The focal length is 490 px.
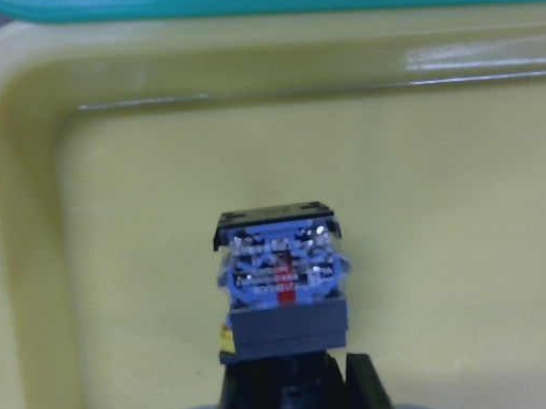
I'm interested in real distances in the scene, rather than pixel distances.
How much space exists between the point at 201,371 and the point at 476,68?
14.8 cm

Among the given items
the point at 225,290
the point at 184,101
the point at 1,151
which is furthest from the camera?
the point at 184,101

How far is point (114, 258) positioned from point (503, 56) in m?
0.153

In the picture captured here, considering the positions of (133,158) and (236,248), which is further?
(133,158)

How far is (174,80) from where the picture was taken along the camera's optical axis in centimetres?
15.9

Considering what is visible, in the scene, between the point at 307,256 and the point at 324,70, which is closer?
the point at 307,256

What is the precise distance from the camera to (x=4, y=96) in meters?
0.145

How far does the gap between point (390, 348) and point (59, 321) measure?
0.399 feet

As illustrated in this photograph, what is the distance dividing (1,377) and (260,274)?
9.3 centimetres

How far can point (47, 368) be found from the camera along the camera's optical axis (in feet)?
0.525

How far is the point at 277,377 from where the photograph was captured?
0.431ft

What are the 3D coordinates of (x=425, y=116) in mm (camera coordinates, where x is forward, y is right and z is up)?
(182, 56, 33)

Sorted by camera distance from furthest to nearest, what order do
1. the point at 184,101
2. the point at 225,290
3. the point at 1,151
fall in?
1. the point at 184,101
2. the point at 1,151
3. the point at 225,290

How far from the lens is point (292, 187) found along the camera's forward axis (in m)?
0.181

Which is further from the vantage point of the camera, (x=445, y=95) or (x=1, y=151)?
(x=445, y=95)

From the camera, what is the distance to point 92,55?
14.5 cm

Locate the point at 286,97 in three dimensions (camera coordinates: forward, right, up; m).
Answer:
(0.176, 0.005, 0.038)

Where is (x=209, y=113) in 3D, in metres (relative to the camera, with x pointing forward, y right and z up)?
(0.175, -0.023, 0.033)

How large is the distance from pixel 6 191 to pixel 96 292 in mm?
50

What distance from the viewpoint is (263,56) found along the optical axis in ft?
0.498

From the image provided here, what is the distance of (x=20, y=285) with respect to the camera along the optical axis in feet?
0.498

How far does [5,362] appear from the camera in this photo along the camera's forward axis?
6.01 inches

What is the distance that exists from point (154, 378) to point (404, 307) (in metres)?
0.098
